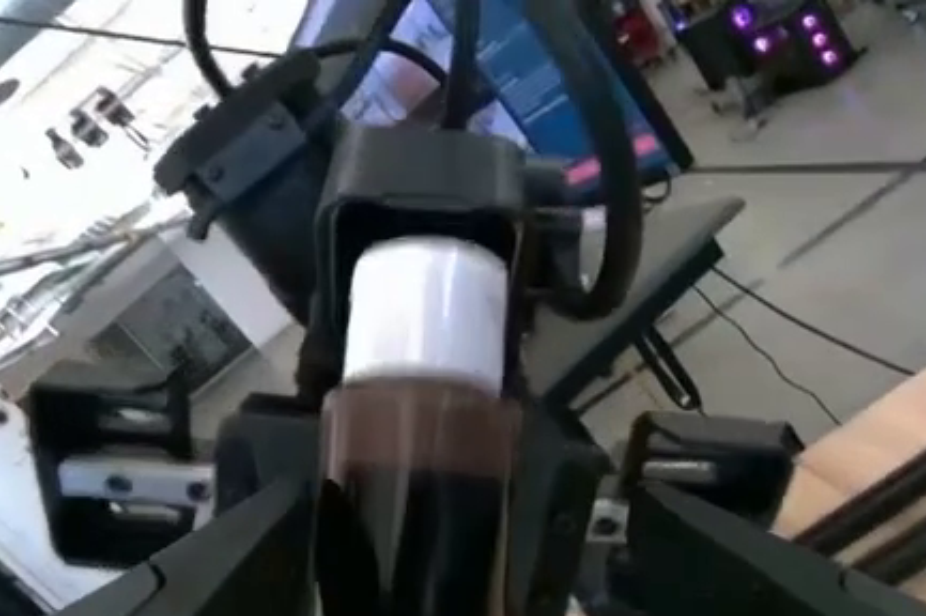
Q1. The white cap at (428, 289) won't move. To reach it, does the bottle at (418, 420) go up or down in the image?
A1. Up.

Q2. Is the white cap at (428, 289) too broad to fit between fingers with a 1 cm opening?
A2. Yes.

